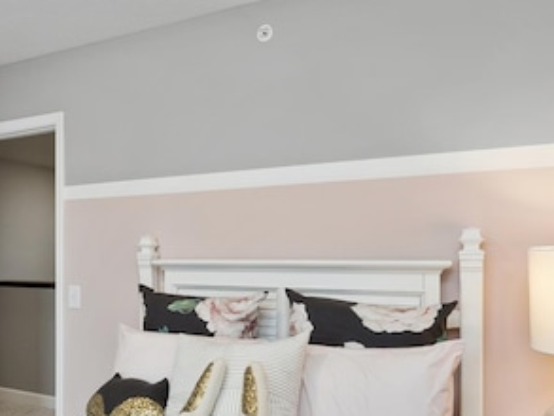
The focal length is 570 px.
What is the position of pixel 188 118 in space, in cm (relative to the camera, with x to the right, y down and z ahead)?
(-44, -43, 280)

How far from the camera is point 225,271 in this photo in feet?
8.47

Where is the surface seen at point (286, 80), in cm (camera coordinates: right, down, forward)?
(2, -55, 264)

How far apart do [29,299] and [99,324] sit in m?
2.26

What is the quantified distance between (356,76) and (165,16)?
0.97 metres

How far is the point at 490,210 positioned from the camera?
2287 millimetres

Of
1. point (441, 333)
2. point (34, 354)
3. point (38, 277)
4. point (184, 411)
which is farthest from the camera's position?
point (38, 277)

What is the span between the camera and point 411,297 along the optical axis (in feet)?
7.51

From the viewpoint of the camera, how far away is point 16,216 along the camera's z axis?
5.59m

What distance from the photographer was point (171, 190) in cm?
280

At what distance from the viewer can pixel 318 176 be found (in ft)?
8.31

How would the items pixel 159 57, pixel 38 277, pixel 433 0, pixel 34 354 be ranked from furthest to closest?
pixel 38 277 → pixel 34 354 → pixel 159 57 → pixel 433 0

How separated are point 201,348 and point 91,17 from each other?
1.75 meters

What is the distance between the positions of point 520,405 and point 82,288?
6.84 ft

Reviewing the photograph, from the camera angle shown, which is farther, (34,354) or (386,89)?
(34,354)

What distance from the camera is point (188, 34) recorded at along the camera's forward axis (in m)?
2.84

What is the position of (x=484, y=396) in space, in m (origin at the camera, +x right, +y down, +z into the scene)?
(0.75, 0.71, 2.23)

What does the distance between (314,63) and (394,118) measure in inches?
16.8

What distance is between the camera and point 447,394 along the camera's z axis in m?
1.82

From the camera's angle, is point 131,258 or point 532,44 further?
point 131,258

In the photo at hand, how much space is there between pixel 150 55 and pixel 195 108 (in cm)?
40

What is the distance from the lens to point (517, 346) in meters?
2.21

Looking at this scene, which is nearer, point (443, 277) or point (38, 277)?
point (443, 277)
